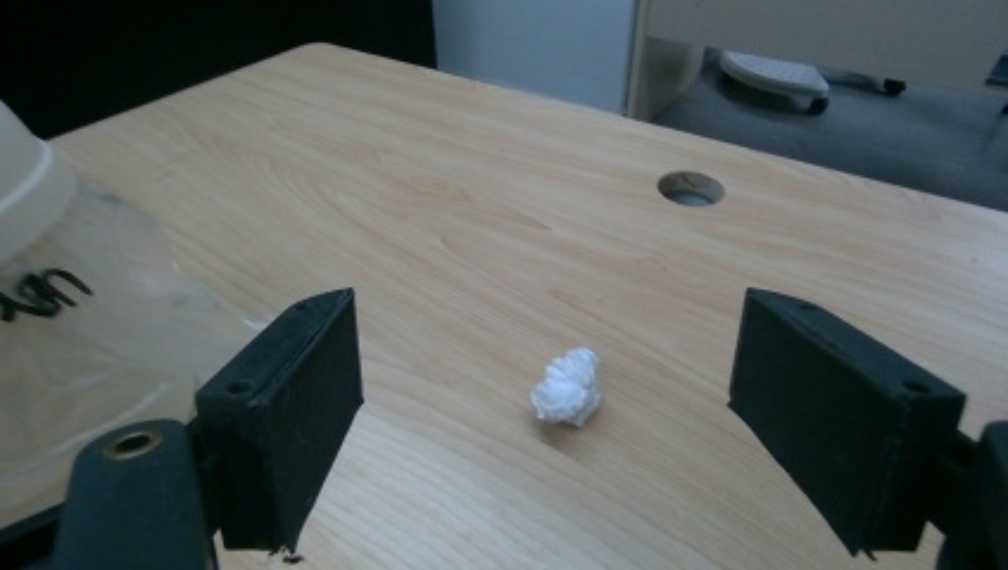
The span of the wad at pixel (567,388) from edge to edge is 1.1 inches.
